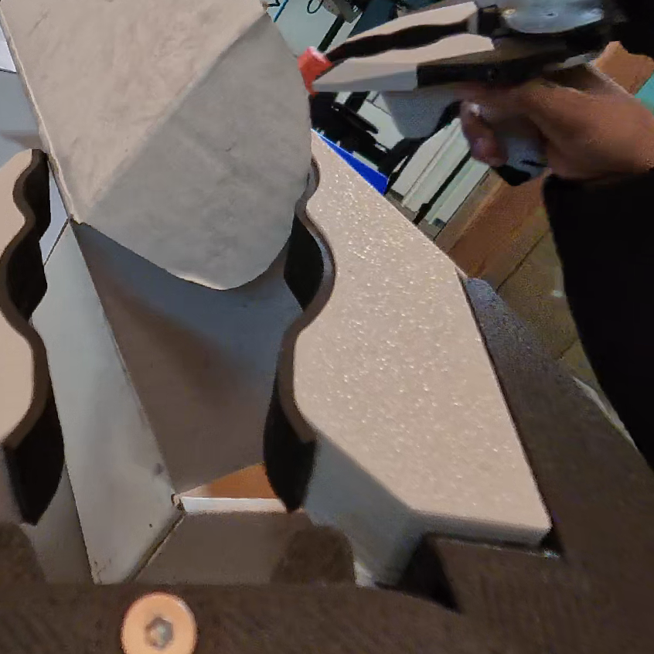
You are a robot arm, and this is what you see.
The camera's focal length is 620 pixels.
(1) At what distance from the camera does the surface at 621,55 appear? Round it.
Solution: Its depth is about 269 cm.
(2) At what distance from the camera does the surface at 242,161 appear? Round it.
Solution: Its depth is about 11 cm.
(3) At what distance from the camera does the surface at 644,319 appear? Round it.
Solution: Its depth is about 43 cm.
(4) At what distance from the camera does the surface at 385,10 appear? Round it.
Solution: Its depth is about 173 cm.
